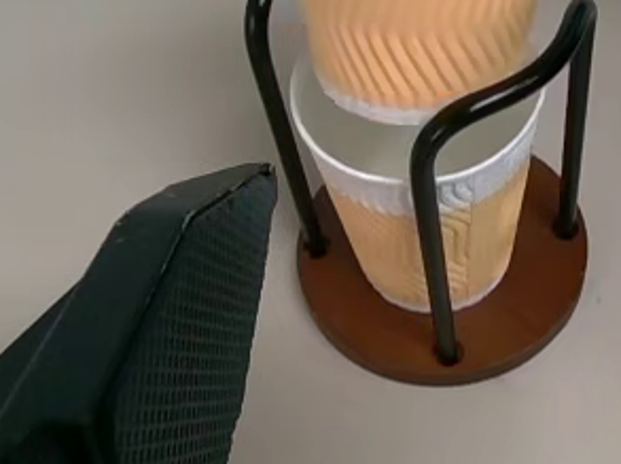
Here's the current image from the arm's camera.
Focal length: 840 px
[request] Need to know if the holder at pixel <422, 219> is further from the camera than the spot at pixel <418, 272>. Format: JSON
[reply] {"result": false}
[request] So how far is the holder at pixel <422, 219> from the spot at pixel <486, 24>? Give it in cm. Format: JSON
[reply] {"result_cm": 5.7}
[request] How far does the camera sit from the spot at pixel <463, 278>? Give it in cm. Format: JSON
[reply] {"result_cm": 26.9}
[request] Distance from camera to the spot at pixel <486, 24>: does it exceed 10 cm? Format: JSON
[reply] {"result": true}
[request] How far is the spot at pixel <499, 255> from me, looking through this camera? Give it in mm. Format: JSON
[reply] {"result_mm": 271}
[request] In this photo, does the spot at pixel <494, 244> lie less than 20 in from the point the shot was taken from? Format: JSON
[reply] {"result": true}
